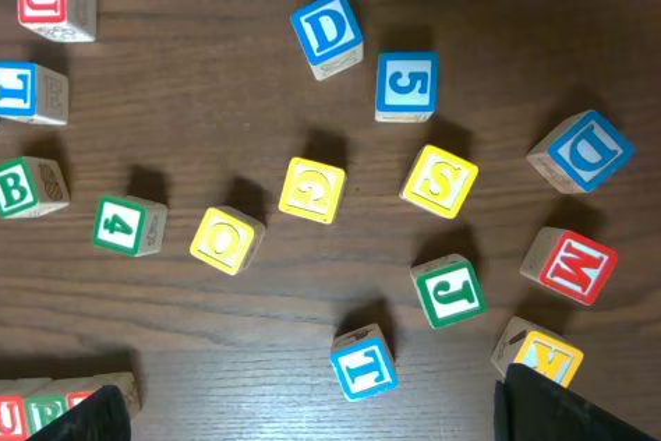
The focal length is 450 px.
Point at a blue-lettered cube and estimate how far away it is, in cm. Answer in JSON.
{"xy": [325, 25], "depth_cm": 23.3}
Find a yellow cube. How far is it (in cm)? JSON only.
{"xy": [315, 180], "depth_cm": 24.2}
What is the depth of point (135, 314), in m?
0.297
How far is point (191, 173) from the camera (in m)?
0.283
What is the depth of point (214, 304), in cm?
28.9
